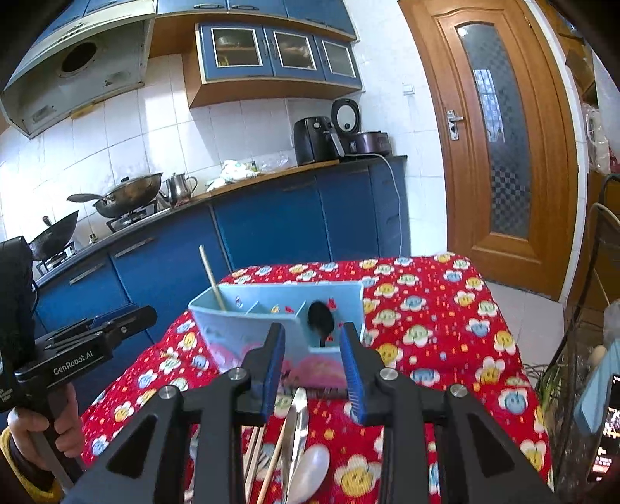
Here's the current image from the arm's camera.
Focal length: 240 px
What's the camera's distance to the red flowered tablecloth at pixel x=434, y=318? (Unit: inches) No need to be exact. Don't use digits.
twelve inches
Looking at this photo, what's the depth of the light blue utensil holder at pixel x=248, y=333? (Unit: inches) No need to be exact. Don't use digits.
nine inches
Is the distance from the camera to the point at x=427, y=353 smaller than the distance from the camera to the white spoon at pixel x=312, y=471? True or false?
false
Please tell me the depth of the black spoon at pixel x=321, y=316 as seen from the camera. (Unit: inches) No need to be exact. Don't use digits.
ten inches
